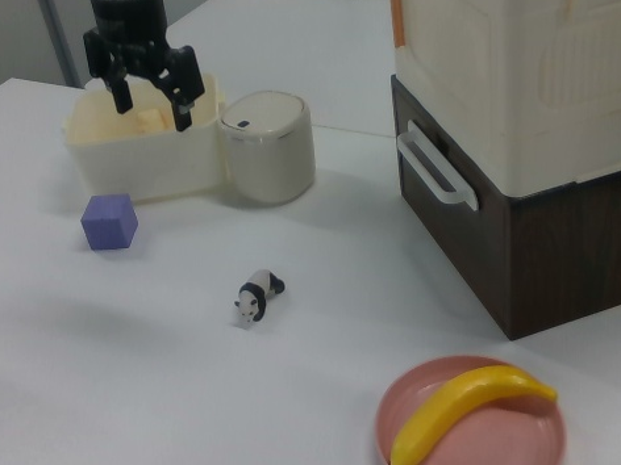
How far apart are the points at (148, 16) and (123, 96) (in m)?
0.146
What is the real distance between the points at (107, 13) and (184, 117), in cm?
14.4
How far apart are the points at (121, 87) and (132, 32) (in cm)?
12.3
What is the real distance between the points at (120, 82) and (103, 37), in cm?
9.7
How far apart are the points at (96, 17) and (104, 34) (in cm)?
1.9
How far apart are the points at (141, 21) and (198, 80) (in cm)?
8.9
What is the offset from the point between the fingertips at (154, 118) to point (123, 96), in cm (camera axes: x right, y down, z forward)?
-3.9, -2.7, 0.8
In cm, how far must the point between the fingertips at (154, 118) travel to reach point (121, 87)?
5.5
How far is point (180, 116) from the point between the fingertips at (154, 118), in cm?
5.5
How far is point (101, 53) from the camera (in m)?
0.929
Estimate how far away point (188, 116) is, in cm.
91.2
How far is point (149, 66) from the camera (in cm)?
87.9
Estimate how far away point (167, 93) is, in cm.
89.0
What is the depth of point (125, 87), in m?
0.955
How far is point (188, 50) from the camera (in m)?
0.864
